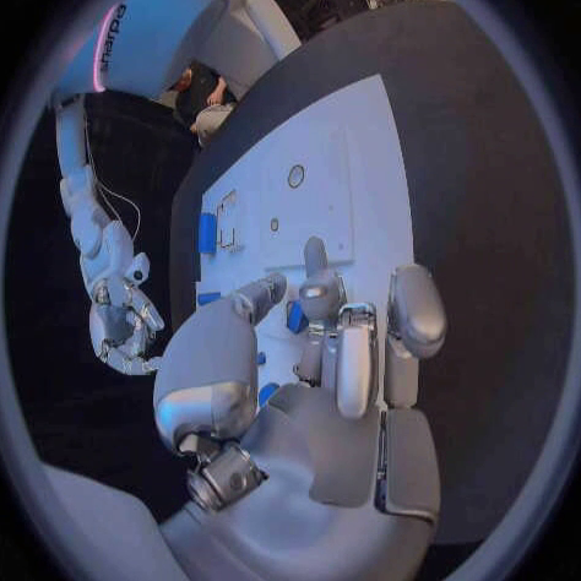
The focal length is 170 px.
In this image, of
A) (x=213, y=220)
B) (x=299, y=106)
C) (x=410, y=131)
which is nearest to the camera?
(x=410, y=131)

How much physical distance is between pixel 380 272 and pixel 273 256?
0.115 m

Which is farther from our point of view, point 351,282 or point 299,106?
point 299,106

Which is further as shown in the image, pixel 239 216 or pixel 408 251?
pixel 239 216

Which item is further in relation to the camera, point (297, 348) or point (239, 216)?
point (239, 216)

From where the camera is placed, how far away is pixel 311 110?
0.159m

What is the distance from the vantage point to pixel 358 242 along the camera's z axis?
136 millimetres

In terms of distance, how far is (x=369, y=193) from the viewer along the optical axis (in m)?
0.128

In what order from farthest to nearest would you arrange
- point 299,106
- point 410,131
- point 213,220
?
point 213,220 → point 299,106 → point 410,131

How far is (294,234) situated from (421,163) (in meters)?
0.135

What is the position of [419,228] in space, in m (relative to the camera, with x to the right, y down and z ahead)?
(0.105, -0.040, 0.107)

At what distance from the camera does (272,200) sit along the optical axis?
0.192m

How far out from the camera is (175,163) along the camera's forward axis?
39.41 inches

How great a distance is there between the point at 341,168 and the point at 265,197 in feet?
0.334

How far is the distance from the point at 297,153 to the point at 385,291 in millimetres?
153

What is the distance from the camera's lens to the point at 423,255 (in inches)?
4.21

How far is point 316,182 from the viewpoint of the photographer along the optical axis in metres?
0.154

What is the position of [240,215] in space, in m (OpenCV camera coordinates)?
(-0.072, -0.087, 0.225)

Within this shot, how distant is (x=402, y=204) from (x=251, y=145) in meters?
0.240

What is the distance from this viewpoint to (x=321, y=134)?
0.151 meters

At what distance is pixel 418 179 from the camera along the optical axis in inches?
4.06

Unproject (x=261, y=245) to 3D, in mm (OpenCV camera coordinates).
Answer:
(-36, -45, 204)

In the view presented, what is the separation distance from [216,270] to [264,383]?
0.181 metres
